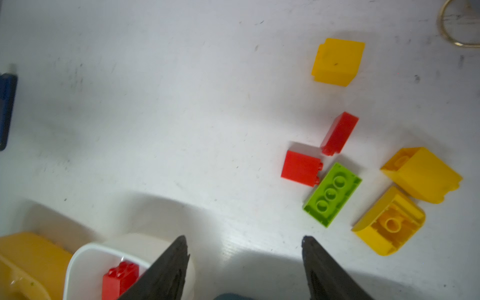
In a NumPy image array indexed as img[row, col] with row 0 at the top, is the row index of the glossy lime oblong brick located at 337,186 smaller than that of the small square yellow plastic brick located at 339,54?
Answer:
no
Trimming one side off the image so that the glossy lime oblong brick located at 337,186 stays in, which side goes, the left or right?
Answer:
left
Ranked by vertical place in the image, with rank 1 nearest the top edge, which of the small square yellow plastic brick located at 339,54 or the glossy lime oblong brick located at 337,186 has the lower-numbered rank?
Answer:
the small square yellow plastic brick
